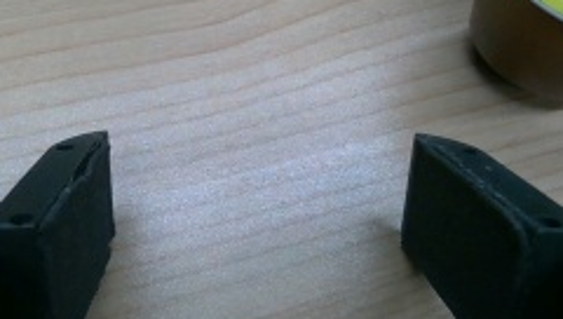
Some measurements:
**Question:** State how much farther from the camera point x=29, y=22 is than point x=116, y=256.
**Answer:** about 2.5 centimetres

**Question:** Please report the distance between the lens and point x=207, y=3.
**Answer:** about 13.8 centimetres

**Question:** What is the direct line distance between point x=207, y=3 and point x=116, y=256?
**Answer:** about 7.4 centimetres

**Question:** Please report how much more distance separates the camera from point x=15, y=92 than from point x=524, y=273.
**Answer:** about 5.1 centimetres

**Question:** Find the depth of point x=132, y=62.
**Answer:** about 12.5 centimetres

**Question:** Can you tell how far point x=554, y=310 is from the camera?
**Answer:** about 6.7 centimetres

